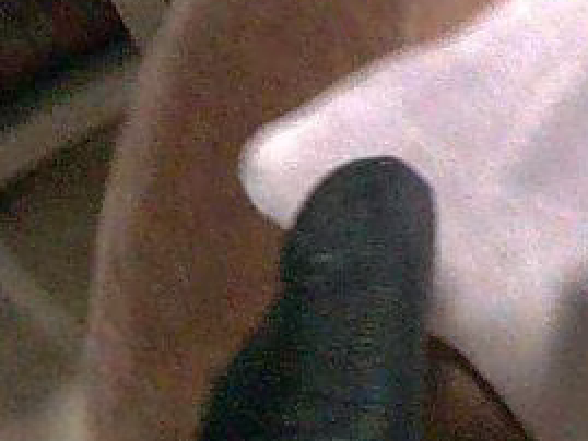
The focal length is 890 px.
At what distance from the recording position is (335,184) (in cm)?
10.3

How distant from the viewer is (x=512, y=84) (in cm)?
13.0

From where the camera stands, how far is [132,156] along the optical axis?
285 millimetres

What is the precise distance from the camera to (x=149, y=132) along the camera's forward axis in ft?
0.924

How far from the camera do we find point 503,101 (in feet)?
0.427
